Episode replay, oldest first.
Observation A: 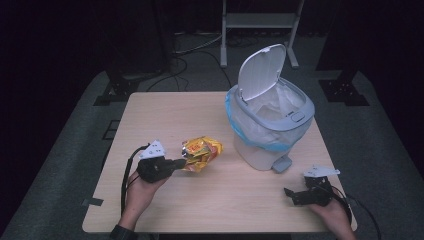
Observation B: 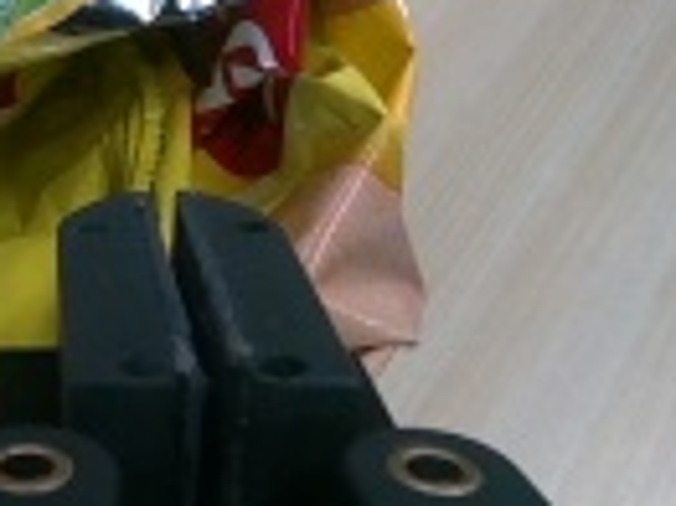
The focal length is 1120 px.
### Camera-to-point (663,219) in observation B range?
~300 mm.

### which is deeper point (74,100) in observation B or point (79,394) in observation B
Point (74,100) in observation B.

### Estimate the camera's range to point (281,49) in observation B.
~128 mm.

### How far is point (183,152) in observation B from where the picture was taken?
~133 mm.

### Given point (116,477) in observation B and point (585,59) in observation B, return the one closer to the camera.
Point (116,477) in observation B.

